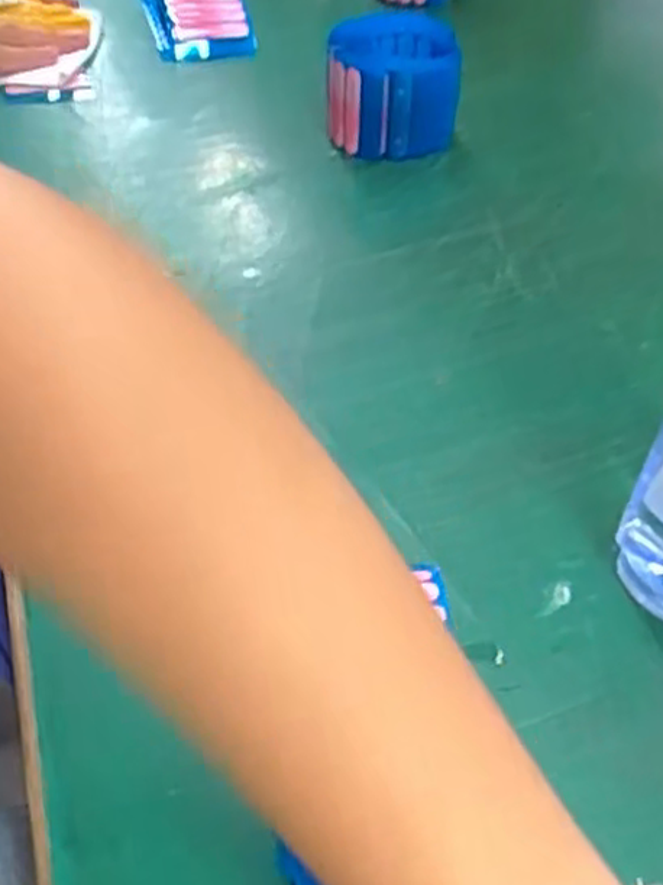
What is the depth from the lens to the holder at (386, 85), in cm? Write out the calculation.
Opposite edges: (393, 9), (393, 162)
Physical size across the line of sight ≈ 9.3 cm
Size in pixels = 162 - 9 = 153 px
Focal length ≈ 930 px
Depth = focal length × physical size / size in pixels = 930 × 9.3 / 153 = 56.5 cm
